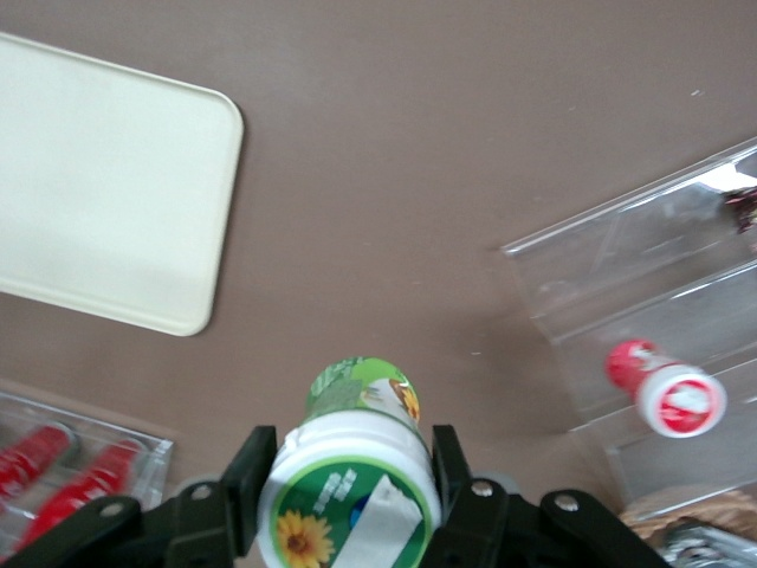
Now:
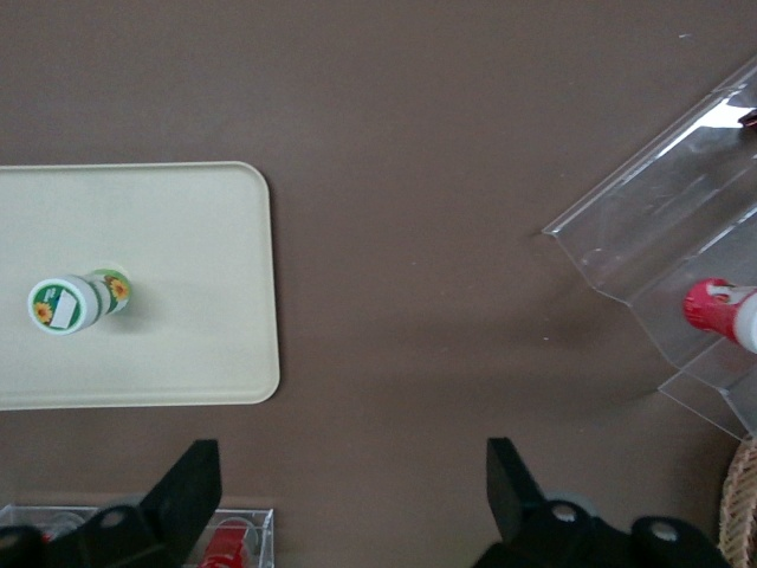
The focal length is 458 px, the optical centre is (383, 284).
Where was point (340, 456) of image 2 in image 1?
[247, 408]
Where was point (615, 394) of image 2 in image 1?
[527, 424]
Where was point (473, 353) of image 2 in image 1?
[401, 346]
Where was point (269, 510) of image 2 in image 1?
[165, 440]
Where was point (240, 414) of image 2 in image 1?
[161, 342]
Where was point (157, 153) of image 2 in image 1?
[140, 60]
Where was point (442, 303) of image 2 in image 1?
[384, 290]
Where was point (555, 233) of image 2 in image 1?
[511, 253]
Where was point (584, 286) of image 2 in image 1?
[527, 313]
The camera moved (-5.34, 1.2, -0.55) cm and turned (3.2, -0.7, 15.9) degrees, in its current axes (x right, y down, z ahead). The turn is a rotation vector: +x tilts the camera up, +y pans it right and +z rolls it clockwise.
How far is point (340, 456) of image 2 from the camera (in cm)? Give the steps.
Match in image 1: (247, 408)
Lens distortion: small
Corrected for the turn = (247, 408) rotated by (-3.2, 0.7, -15.9) degrees = (294, 468)
Parallax in x = 294 - 340 = -46 px
Pixels from centre = 294 - 383 = -89 px
Depth = (focal length * move right - pixels from centre * move ahead) / parallax = (458 * (-5.34) - (-89) * (-0.55)) / (-46) = (-2445.72 - 48.95) / (-46) = -2494.67 / (-46) = 54.2 cm
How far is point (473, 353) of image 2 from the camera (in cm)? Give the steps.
Match in image 1: (401, 346)
Lens distortion: small
Corrected for the turn = (401, 346) rotated by (-3.2, 0.7, -15.9) degrees = (427, 364)
Parallax in x = 427 - 473 = -46 px
Pixels from centre = 427 - 383 = 44 px
Depth = (focal length * move right - pixels from centre * move ahead) / parallax = (458 * (-5.34) - 44 * (-0.55)) / (-46) = (-2445.72 - (-24.2)) / (-46) = -2421.52 / (-46) = 52.6 cm
